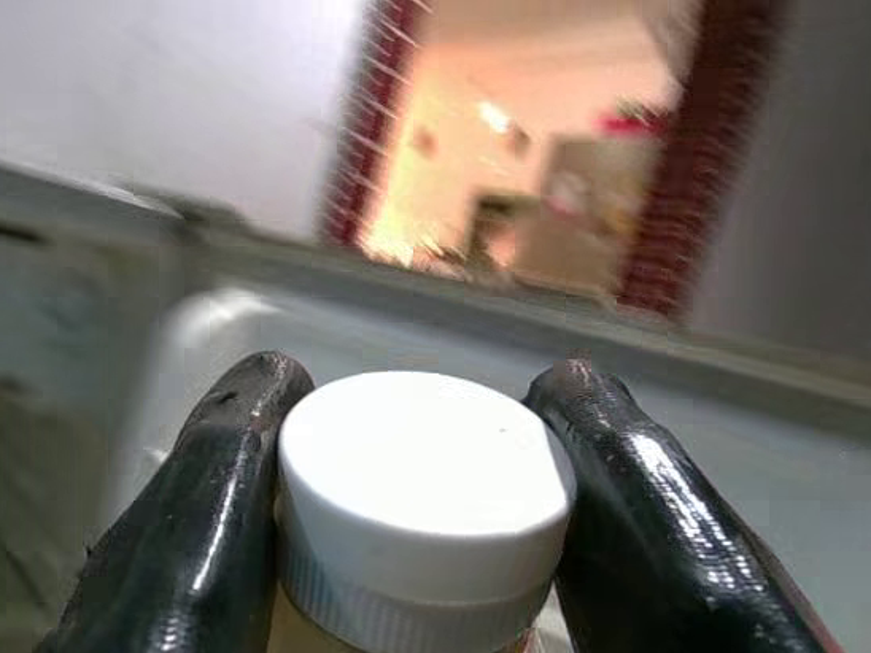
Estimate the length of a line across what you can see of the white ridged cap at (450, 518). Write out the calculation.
Physical span ≈ 3.2 cm
Edges: (278, 515), (566, 521)
Span in the image = sqrt((566 - 278)^2 + (521 - 515)^2) = 288 px
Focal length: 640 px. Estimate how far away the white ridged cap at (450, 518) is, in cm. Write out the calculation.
Distance from the camera = focal length * physical span / span in the image = 640 * 3.2 / 288 = 7.1 cm
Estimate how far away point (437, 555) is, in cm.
6.4
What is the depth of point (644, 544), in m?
0.06
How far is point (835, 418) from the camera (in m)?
0.26
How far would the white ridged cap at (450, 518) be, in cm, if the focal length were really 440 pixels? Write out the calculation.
Distance from the camera = focal length * physical span / span in the image = 440 * 3.2 / 288 = 4.9 cm
